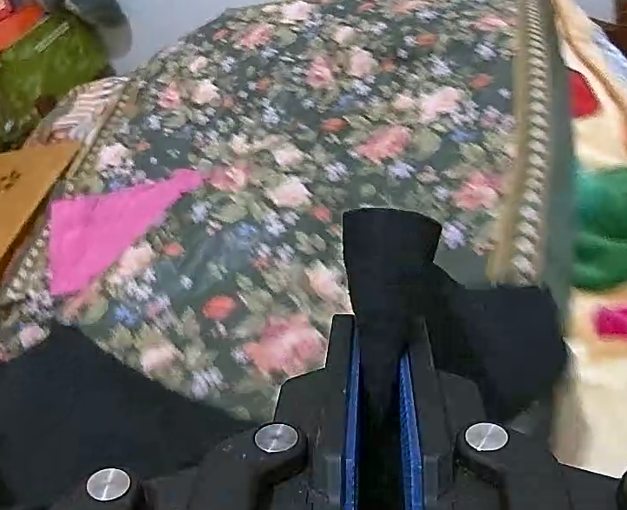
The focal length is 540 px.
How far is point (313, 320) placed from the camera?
440 millimetres

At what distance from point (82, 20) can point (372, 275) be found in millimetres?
1978

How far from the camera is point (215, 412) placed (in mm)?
352

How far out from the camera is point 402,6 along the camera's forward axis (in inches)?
28.65

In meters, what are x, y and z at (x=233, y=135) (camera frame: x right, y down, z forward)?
(-0.119, -0.172, 0.770)

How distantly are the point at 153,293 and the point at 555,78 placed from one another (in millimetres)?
467

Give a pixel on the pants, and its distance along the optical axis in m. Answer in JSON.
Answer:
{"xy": [391, 263], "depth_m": 0.124}

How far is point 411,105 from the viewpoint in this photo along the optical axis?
61.5 centimetres

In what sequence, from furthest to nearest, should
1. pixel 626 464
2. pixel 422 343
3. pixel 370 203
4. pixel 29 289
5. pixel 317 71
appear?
pixel 317 71 → pixel 29 289 → pixel 370 203 → pixel 626 464 → pixel 422 343

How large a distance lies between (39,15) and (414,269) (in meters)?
1.878

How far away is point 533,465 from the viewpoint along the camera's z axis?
74 millimetres

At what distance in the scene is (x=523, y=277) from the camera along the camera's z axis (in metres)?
0.371

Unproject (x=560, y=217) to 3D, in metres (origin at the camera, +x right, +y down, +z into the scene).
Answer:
(0.196, -0.028, 0.396)

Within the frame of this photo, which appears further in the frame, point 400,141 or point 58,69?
point 58,69

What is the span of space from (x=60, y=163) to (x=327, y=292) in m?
0.728

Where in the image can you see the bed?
[300,115]

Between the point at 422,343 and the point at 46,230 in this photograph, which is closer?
the point at 422,343

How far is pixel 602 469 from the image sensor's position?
0.244 meters

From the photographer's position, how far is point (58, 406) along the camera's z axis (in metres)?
0.374
